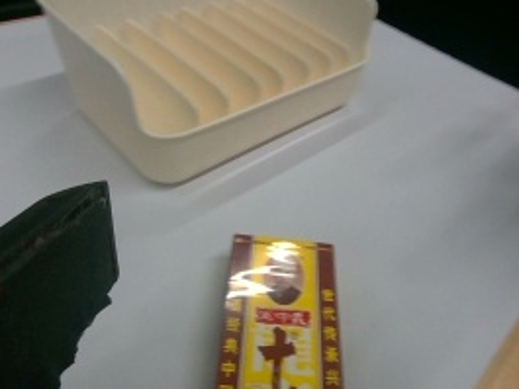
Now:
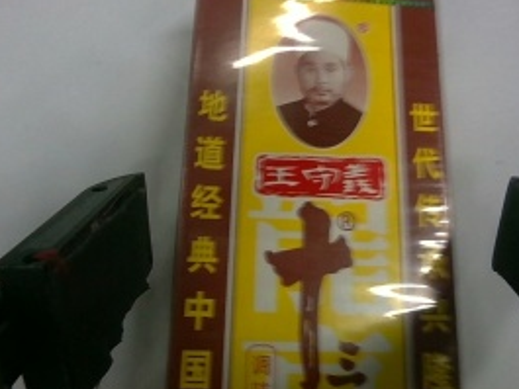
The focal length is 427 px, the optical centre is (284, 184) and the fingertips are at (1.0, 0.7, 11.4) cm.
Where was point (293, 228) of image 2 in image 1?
[270, 337]
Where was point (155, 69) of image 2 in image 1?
[205, 275]
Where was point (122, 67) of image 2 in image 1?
[190, 273]
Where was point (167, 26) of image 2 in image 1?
[214, 254]
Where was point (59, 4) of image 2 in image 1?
[162, 243]
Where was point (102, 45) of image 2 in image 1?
[181, 262]
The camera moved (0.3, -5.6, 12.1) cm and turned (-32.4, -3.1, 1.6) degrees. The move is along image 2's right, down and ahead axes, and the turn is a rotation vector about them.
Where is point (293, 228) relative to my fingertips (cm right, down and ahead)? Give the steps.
Same point in image 1: (270, 337)
Lens distortion: small
Without the rotation = (270, 337) rotated by (32.4, 3.1, -1.6) degrees = (295, 88)
Shift in y = 88 - 228 = -140 px
Pixels from centre = 88 - 184 = -96 px
Depth = (focal length × move down - pixels from centre × move ahead) / shift = (427 × (-5.6) - (-96) × 12.1) / (-140) = (-2391.2 - (-1161.6)) / (-140) = -1229.6 / (-140) = 8.8 cm
Right of the camera = (x - centre x) × depth / focal length = (293 - 284) × 8.8 / 427 = 0.2 cm
Down from the camera = (y - centre y) × depth / focal length = (228 - 184) × 8.8 / 427 = 0.9 cm
From the fingertips = (right, down, depth) - fingertips = (0.2, 0.9, 8.8) - (1.0, 0.7, 11.4) = (-0.8, 0.2, -2.6) cm
Would closing now pinch that exact spot? yes
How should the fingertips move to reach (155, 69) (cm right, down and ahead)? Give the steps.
Same point in image 1: (205, 275)
Lens distortion: small
Without the rotation = (205, 275) rotated by (32.4, 3.1, -1.6) degrees = (226, 28)
Shift in x = 226 - 155 = 71 px
Pixels from centre = 226 - 284 = -58 px
Depth = (focal length × move right - pixels from centre × move ahead) / shift = (427 × 0.3 - (-58) × 12.1) / 71 = (128.1 - (-701.8)) / 71 = 829.9 / 71 = 11.7 cm
Right of the camera = (x - centre x) × depth / focal length = (155 - 284) × 11.7 / 427 = -3.5 cm
Down from the camera = (y - centre y) × depth / focal length = (69 - 184) × 11.7 / 427 = -3.2 cm
From the fingertips = (right, down, depth) - fingertips = (-3.5, -3.2, 11.7) - (1.0, 0.7, 11.4) = (-4.5, -3.9, 0.3) cm
Would closing now pinch that exact spot? no
